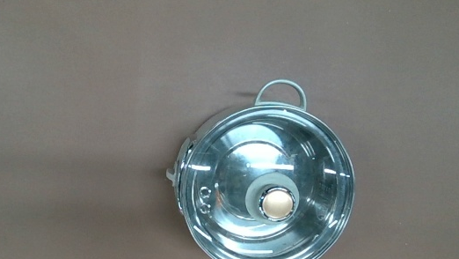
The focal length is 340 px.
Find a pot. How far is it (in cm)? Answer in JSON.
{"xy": [265, 197], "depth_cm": 41.6}
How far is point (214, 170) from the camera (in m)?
0.534
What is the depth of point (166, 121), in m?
0.571
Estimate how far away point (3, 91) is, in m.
0.553
